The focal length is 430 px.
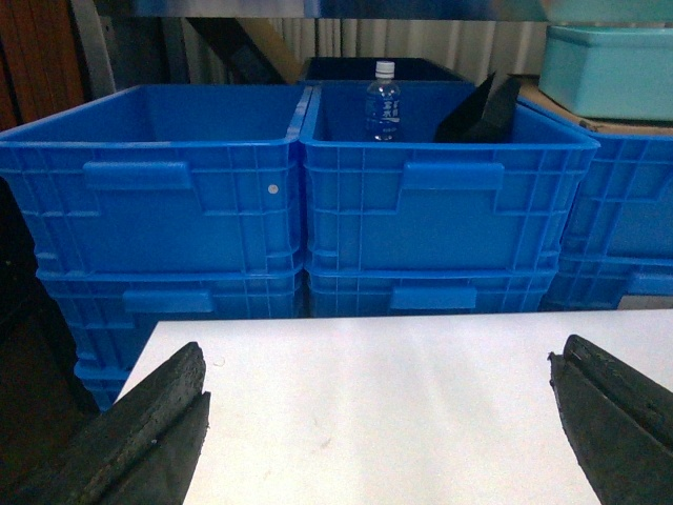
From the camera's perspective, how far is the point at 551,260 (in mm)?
514

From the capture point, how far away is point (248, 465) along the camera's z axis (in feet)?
1.152

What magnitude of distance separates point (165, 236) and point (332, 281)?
0.196 metres

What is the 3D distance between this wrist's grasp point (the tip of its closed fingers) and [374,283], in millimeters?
418

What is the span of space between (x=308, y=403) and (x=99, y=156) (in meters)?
0.317

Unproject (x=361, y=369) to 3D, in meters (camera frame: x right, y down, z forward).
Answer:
(0.016, 0.113, 0.447)

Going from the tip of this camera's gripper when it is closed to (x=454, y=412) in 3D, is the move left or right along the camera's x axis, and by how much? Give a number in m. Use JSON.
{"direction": "right", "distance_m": 0.094}

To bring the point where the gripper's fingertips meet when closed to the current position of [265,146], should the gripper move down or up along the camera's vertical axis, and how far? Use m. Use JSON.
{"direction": "up", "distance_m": 0.136}

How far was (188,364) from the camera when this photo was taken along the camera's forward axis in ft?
0.309

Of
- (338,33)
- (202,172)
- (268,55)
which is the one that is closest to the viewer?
(202,172)

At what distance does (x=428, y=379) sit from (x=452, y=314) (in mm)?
131

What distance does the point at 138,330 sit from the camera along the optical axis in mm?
539

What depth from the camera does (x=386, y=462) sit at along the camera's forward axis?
0.355 m

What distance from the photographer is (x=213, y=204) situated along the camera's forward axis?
0.451 m

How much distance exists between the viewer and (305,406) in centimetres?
40.6

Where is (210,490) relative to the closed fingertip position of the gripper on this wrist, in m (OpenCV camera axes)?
(-0.114, 0.157, 0.232)

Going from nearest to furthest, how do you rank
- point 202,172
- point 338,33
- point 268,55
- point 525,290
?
point 202,172, point 525,290, point 268,55, point 338,33

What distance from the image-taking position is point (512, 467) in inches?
13.80

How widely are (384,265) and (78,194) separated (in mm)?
338

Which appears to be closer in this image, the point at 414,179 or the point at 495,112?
the point at 414,179

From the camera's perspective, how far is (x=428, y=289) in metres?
0.516

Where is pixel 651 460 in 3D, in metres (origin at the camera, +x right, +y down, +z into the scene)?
(0.051, 0.033, 0.070)

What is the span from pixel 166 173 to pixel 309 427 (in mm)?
280

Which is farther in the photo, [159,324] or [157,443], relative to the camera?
[159,324]

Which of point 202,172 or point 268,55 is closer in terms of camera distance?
point 202,172

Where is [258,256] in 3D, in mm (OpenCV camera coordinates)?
(-100, -7, 487)

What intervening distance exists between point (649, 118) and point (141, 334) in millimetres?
708
